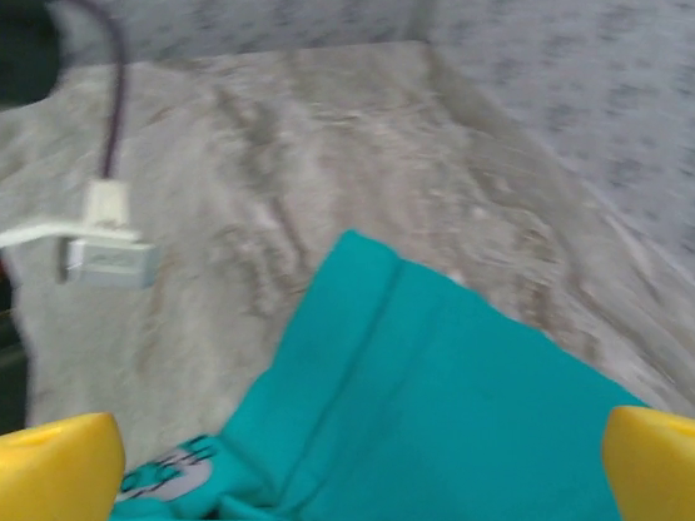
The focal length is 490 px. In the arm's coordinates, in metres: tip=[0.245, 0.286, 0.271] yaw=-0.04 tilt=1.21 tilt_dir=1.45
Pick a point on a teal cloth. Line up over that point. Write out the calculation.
Teal cloth: at (413, 418)
Going straight down, the gripper lands: below the image
Gap right in the image ~ 0.092 m
Gap up in the image ~ 0.120 m
Image right, in the arm's axes = (cos(yaw), sin(yaw)) = (cos(-0.04), sin(-0.04)) = (0.999, -0.040)
Image up, in the arm's axes = (-sin(yaw), cos(yaw)) = (0.040, 0.999)
Move = gap right * image right + gap up * image up = 0.092 * (0.999, -0.040) + 0.120 * (0.040, 0.999) = (0.097, 0.116) m
Target = tip + move = (0.245, 0.286) + (0.097, 0.116) = (0.342, 0.402) m
Length of the move = sqrt(0.097**2 + 0.116**2) = 0.151 m
Lined up before the move (within 0.02 m)? 0.151 >= 0.02, so no
